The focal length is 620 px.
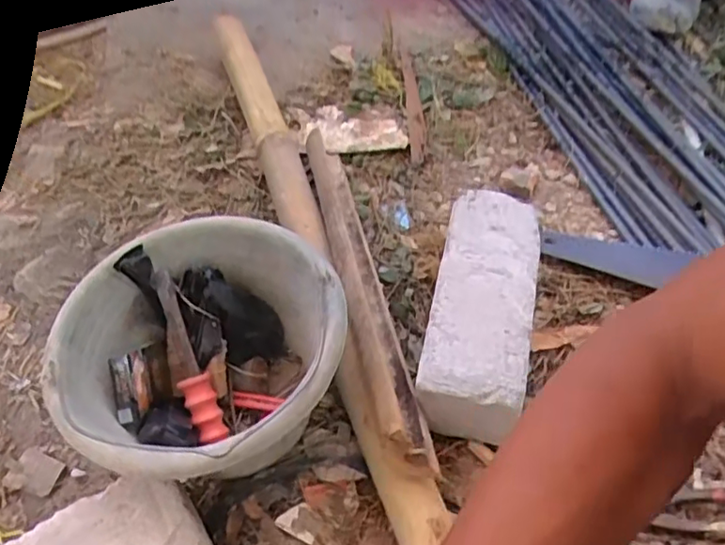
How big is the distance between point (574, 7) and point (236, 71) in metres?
0.615

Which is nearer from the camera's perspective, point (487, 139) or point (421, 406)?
point (421, 406)

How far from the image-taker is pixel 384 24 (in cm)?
102.8

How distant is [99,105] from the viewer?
101.3cm

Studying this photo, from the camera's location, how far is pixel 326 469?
2.017 ft

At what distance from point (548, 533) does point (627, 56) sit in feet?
3.106

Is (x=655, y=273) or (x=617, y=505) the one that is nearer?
(x=617, y=505)

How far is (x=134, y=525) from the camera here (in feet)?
1.633

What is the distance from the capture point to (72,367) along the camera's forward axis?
547mm

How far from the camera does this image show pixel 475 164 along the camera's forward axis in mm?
886

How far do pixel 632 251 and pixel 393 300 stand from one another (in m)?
0.296

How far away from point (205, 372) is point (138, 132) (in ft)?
1.634

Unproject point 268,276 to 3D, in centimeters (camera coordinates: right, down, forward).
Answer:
(-9.8, 0.4, 64.2)

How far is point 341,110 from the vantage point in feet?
3.055

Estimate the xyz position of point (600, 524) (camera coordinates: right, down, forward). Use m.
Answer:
(0.115, 0.122, 0.298)

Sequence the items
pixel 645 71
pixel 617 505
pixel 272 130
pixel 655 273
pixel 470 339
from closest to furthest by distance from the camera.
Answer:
pixel 617 505, pixel 470 339, pixel 655 273, pixel 272 130, pixel 645 71

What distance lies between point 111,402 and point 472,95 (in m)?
0.693

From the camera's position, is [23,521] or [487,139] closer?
[23,521]

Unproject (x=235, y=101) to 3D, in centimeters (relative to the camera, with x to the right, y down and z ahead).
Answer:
(-19.8, -26.5, 95.9)

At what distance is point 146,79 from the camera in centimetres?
106.0

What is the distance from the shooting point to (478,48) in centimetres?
104.5

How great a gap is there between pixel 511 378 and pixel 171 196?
54.4 cm

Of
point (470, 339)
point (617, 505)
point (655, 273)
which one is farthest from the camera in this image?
point (655, 273)
